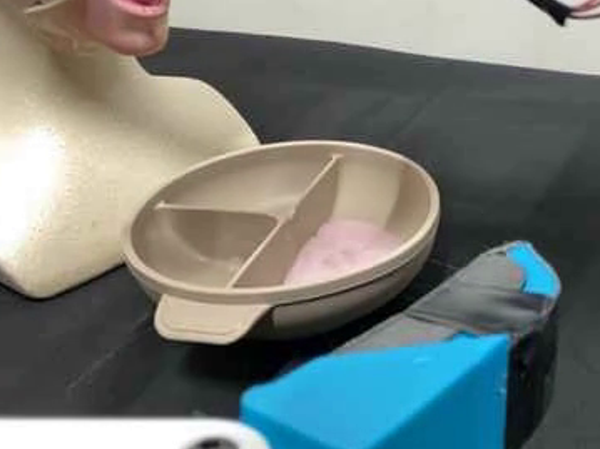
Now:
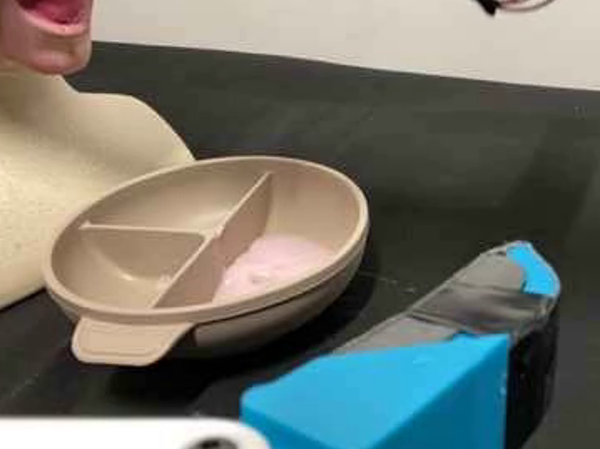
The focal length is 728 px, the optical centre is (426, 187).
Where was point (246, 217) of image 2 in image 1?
[315, 202]
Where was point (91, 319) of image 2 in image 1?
[171, 296]
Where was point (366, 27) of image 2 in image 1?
[428, 14]
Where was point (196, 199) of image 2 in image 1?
[267, 182]
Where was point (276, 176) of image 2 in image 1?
[344, 161]
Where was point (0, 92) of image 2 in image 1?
[79, 72]
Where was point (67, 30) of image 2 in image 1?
[148, 11]
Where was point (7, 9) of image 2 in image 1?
out of view
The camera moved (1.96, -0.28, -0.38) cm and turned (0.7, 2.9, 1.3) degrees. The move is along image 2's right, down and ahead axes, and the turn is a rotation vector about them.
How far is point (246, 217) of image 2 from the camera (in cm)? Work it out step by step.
Match in image 1: (315, 202)
Lens distortion: small
Without the rotation = (315, 202) rotated by (-0.7, -2.9, -1.3) degrees = (277, 214)
Shift in x = 277 - 246 = 31 px
Pixels from centre = 277 - 426 = -149 px
Depth = (focal length * move right - pixels from centre * move ahead) / shift = (728 * 1.96 - (-149) * (-0.38)) / 31 = (1426.88 - 56.62) / 31 = 1370.26 / 31 = 44.2 cm
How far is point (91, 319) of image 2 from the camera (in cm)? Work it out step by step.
Match in image 1: (171, 296)
Lens distortion: small
Without the rotation = (171, 296) rotated by (-0.7, -2.9, -1.3) degrees = (131, 314)
Shift in x = 131 - 91 = 40 px
Pixels from centre = 131 - 426 = -295 px
Depth = (focal length * move right - pixels from centre * move ahead) / shift = (728 * 1.96 - (-295) * (-0.38)) / 40 = (1426.88 - 112.1) / 40 = 1314.78 / 40 = 32.9 cm
